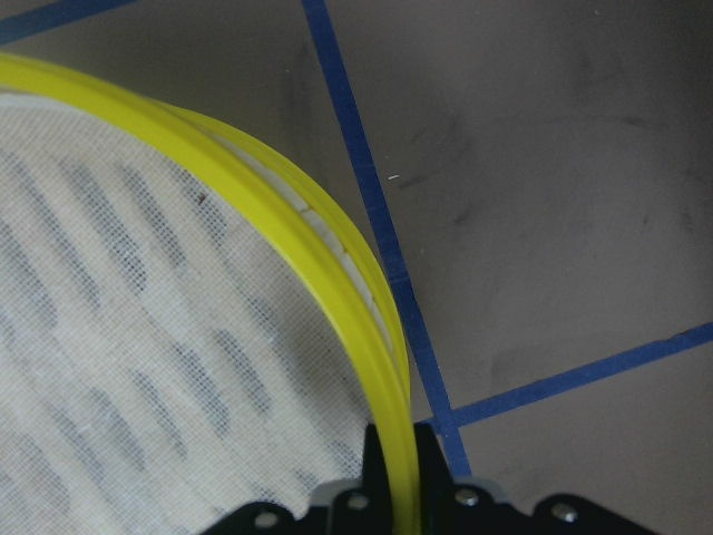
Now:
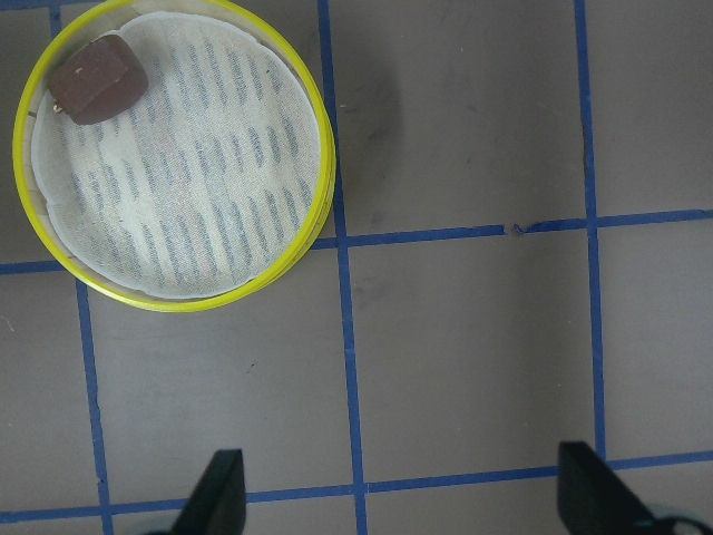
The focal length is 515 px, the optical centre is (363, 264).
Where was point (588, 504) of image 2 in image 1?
on the gripper
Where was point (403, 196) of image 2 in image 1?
[540, 313]
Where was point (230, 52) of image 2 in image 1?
[141, 169]
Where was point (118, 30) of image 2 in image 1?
out of view
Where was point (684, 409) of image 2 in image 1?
out of view
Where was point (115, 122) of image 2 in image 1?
out of view
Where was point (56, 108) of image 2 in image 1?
out of view
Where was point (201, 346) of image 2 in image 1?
out of view
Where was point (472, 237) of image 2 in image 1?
[676, 354]
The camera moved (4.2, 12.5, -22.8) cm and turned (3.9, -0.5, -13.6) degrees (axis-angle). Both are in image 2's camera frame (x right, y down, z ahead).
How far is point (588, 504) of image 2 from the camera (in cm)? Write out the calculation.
Same point in image 1: it moves with the camera, so can't triangulate
Depth by eye: about 12.6 cm
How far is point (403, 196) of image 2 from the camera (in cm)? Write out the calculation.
Same point in image 1: (540, 313)
Lens distortion: small
Corrected for the turn = (540, 313) rotated by (-3.9, 0.5, 13.6) degrees = (526, 390)
Disparity in y = 390 - 196 = 194 px
Pixels from centre = 390 - 264 = 126 px
Depth = (focal length * move down - pixels from centre * move ahead) / disparity = (515 * 12.5 - 126 * (-22.8)) / 194 = (6437.5 - (-2872.8)) / 194 = 9310.3 / 194 = 48.0 cm
